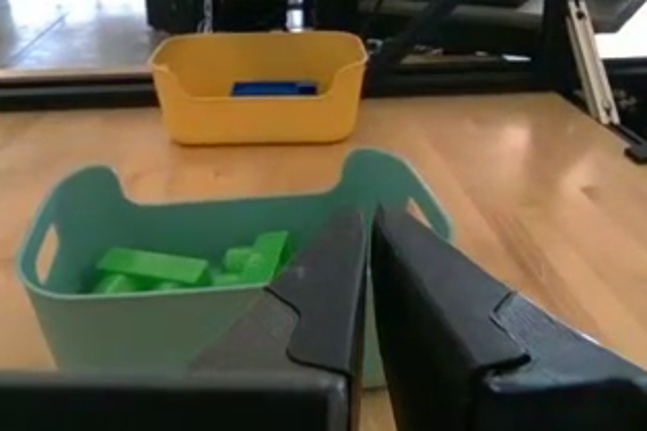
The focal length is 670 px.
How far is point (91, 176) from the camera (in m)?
0.382
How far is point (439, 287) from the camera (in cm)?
7.6
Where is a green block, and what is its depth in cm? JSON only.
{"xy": [149, 267], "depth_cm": 35.4}
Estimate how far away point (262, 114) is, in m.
0.617
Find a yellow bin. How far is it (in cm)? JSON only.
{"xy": [205, 62], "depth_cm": 69.4}
